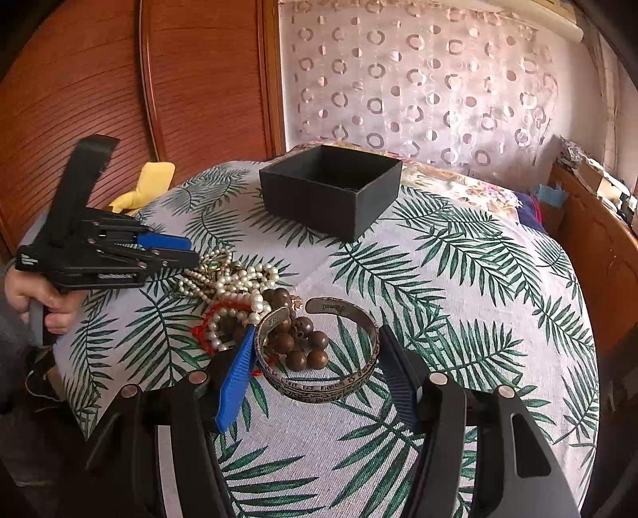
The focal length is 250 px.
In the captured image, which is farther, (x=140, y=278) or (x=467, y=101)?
(x=467, y=101)

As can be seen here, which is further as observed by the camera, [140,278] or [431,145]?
[431,145]

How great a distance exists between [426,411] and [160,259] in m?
0.203

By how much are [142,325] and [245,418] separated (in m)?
0.129

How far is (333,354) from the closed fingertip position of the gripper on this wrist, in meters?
0.037

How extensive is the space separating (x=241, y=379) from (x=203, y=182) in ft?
1.386

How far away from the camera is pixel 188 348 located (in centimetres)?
16.1

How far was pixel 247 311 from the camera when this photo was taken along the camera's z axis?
0.164 metres

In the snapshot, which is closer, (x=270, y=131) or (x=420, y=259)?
(x=420, y=259)

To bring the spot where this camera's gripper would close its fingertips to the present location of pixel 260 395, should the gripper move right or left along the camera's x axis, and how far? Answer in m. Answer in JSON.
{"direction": "left", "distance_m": 0.038}

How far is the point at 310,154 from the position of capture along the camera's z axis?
12.55 inches

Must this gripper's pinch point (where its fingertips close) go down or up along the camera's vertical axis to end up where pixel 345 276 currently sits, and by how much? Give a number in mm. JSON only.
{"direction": "up", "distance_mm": 30}

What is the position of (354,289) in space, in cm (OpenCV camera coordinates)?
(3.0, 1.7, 20.0)

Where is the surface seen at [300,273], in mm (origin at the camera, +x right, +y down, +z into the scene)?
(-15, 5, 217)

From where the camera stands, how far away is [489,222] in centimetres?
27.2

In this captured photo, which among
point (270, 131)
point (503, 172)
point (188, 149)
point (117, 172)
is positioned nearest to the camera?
point (117, 172)

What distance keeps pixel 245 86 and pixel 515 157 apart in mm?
1986

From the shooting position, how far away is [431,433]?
5.0cm

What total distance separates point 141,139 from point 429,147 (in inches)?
77.48

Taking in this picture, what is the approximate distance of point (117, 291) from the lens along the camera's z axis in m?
0.207

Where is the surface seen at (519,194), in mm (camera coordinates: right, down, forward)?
(1141, -423, 992)

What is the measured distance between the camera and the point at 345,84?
1.640 metres

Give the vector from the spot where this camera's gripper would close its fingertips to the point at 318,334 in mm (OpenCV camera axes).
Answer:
(-1, 6, 25)

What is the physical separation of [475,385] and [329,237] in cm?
19.3

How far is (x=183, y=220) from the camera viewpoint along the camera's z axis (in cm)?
30.4

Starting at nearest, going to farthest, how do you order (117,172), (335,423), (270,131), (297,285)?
(335,423)
(297,285)
(117,172)
(270,131)

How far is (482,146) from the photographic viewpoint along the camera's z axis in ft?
4.746
